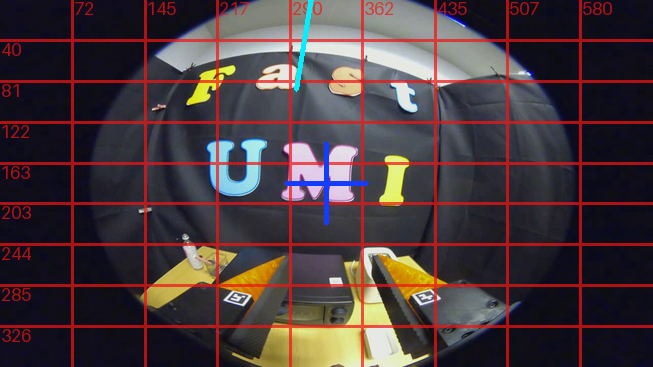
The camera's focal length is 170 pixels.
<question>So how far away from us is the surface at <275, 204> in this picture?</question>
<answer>799mm.</answer>
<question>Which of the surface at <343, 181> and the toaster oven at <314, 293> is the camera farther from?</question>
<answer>The surface at <343, 181>.</answer>
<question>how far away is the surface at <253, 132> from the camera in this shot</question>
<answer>743mm.</answer>
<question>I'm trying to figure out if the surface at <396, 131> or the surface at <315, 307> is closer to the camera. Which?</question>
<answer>The surface at <315, 307>.</answer>
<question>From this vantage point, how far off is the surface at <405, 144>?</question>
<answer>865mm.</answer>
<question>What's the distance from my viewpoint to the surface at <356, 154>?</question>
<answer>824mm.</answer>
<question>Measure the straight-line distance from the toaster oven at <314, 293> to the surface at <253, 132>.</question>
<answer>830mm.</answer>
